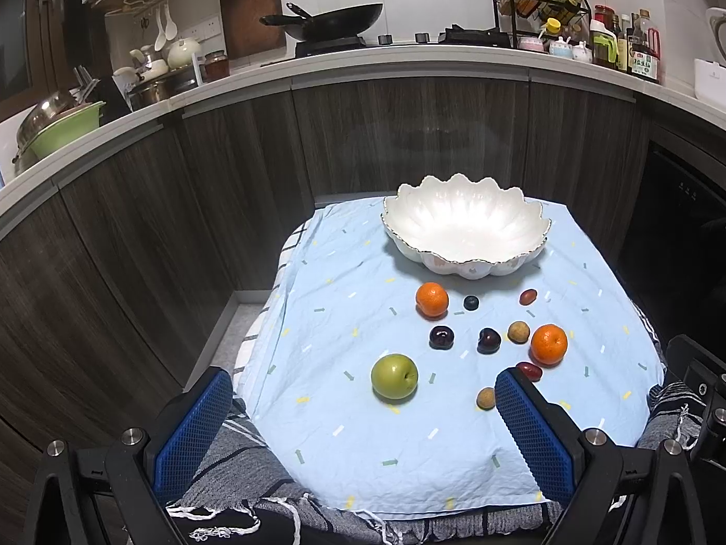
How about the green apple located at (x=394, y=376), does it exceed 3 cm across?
Yes
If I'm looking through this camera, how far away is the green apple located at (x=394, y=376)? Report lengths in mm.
Looking through the camera, the green apple located at (x=394, y=376) is about 307 mm away.
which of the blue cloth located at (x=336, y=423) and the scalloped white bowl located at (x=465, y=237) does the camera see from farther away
Between the scalloped white bowl located at (x=465, y=237) and the blue cloth located at (x=336, y=423), the one that lies farther from the camera is the scalloped white bowl.
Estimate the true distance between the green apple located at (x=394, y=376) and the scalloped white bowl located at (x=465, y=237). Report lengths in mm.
The green apple located at (x=394, y=376) and the scalloped white bowl located at (x=465, y=237) are 331 mm apart.
